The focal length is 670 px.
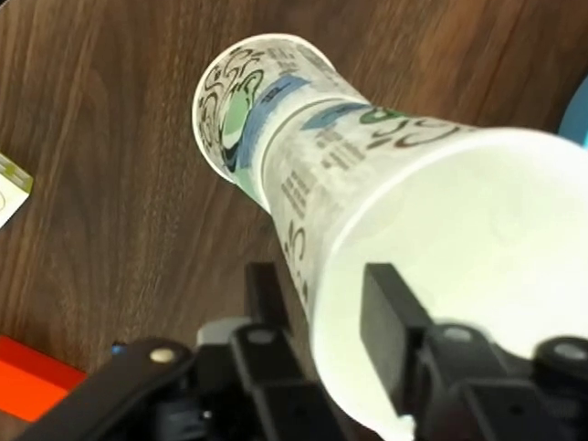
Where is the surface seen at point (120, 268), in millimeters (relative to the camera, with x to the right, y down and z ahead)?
(-105, 29, 395)

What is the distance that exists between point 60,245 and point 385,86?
0.211 m

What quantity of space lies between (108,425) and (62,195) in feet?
0.971

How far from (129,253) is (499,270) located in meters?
0.250

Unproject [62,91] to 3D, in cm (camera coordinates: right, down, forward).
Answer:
(-12.5, -7.0, 35.0)

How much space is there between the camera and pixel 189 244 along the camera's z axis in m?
0.402

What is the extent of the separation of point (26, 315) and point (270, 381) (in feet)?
1.066

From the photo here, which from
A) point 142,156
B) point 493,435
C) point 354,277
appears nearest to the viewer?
point 493,435

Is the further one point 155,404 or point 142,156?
point 142,156

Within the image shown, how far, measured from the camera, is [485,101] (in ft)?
1.385

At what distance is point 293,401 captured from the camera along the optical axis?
0.100 m

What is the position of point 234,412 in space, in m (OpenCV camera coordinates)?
(-0.011, 0.034, 0.120)

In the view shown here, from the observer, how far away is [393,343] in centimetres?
14.6

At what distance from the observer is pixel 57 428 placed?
0.095 m

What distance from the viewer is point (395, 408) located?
0.147m

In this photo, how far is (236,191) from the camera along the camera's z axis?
0.398 metres

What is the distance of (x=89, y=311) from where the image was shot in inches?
15.72

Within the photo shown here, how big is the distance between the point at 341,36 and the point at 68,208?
0.183m

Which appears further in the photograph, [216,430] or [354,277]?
[354,277]

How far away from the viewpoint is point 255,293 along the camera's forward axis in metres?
0.153

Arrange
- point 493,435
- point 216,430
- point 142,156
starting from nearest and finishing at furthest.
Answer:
point 493,435
point 216,430
point 142,156

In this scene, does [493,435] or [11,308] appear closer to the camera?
[493,435]
